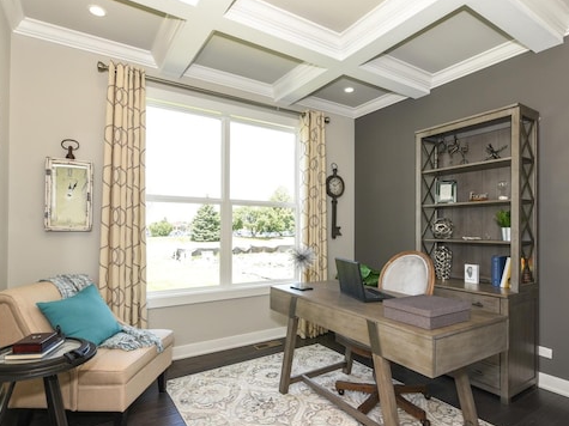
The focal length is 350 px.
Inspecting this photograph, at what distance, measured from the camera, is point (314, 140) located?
4.19 m

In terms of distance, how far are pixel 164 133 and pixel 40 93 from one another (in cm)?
100

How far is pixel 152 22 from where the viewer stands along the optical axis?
9.37 ft

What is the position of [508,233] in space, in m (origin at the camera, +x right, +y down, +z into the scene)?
(1.87, 0.18, 2.79)

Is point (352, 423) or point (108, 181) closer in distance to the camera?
point (352, 423)

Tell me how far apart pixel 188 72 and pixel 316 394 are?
3.18m

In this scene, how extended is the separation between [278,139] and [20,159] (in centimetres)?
247

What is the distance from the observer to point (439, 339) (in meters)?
1.46

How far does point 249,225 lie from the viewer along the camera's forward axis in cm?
393

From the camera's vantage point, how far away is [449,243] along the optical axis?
3388 millimetres

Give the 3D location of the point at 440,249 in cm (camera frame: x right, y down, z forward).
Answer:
(154, 36, 332)

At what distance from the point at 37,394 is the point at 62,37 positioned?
2716 millimetres

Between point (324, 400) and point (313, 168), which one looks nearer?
point (324, 400)

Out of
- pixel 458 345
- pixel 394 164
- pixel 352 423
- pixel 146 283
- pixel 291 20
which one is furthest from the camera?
pixel 394 164

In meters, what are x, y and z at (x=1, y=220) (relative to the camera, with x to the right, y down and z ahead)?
(-2.03, 0.06, 2.59)

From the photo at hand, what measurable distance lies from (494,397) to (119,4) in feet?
13.2

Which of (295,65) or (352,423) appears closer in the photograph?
(352,423)

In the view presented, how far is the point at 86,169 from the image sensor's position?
3.01 meters

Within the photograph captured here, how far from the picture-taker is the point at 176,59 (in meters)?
3.11

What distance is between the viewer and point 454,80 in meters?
3.43

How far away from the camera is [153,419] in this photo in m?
2.28

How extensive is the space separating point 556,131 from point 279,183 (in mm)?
2681

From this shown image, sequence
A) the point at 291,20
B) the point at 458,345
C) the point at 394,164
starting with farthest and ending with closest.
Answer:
the point at 394,164, the point at 291,20, the point at 458,345
